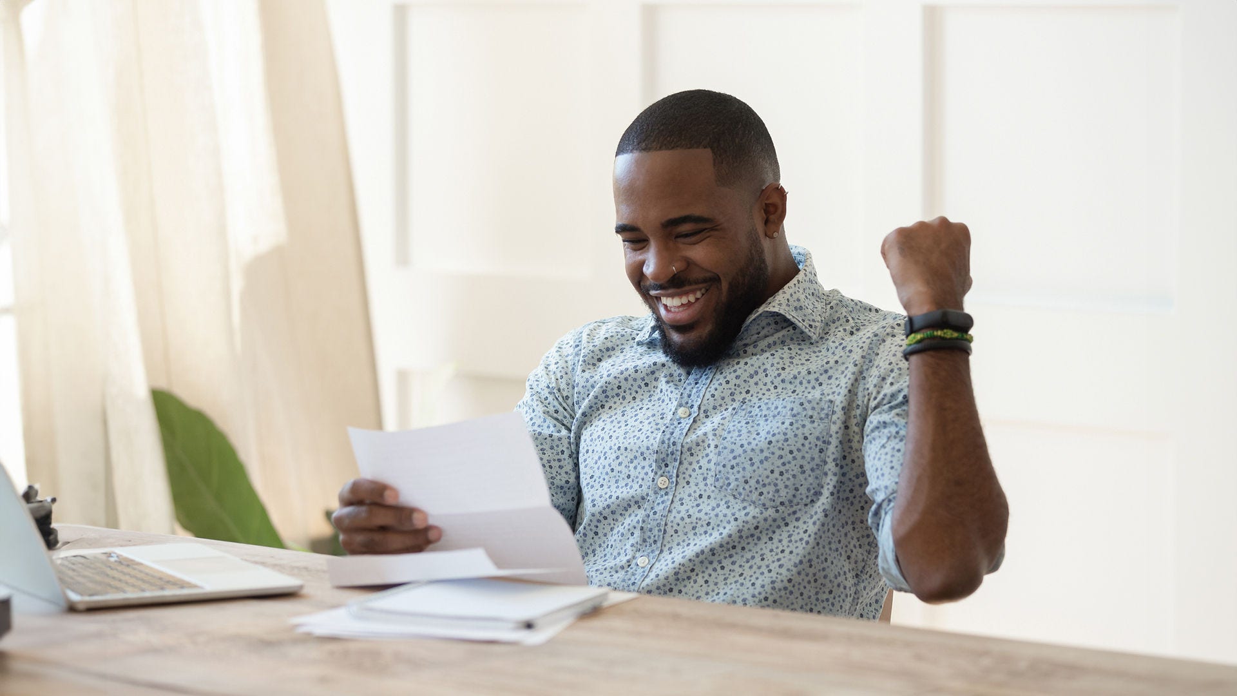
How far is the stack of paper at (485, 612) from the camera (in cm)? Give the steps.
Edge pixels: (293, 622), (635, 594)
Real size ≈ 32.1 cm
Apparent size = √((635 − 293)² + (622 − 594)²) = 343 px
Focal length ≈ 3210 px
Depth = focal length × real size ÷ apparent size = 3210 × 32.1 ÷ 343 = 300.4 cm
